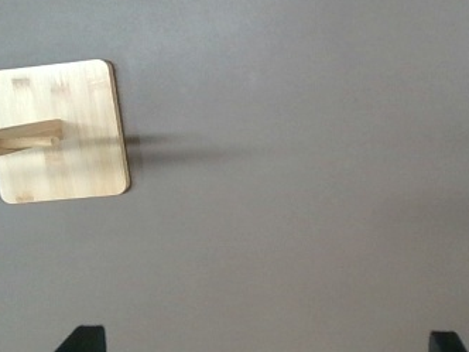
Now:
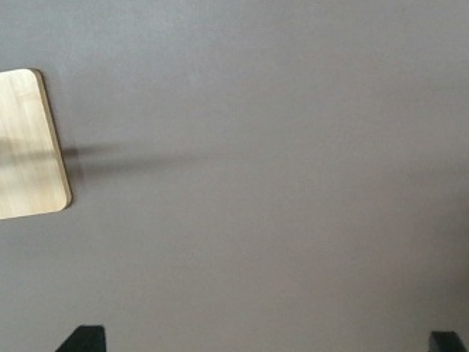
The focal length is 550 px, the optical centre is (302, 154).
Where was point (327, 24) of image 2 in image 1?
[382, 33]
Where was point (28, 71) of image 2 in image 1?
[101, 62]
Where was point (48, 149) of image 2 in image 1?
[113, 135]
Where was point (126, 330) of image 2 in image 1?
[172, 315]
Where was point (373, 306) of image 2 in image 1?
[409, 304]
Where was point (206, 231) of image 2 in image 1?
[255, 222]
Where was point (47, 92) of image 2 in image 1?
[116, 82]
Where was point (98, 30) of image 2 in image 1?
[168, 28]
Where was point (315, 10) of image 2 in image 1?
[372, 20]
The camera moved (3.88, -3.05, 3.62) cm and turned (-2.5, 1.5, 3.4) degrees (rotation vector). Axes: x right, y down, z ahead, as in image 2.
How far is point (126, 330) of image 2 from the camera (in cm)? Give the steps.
Match in image 1: (172, 315)
Lens distortion: small
With the camera's turn undone = (172, 315) rotated by (2.5, -1.5, -3.4) degrees = (167, 298)
Shift in x = 167 - 126 = 41 px
Pixels from centre = 167 - 302 = -135 px
Depth = (focal length * move right - pixels from centre * move ahead) / shift = (550 * 3.88 - (-135) * 3.62) / 41 = (2134 - (-488.7)) / 41 = 2622.7 / 41 = 64.0 cm
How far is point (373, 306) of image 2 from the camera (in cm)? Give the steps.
Match in image 1: (409, 304)
Lens distortion: small
With the camera's turn undone = (409, 304) rotated by (2.5, -1.5, -3.4) degrees = (401, 272)
Shift in y = 272 - 306 = -34 px
Pixels from centre = 272 - 154 = 118 px
Depth = (focal length * move down - pixels from centre * move ahead) / shift = (550 * (-3.05) - 118 * 3.62) / (-34) = (-1677.5 - 427.16) / (-34) = -2104.66 / (-34) = 61.9 cm
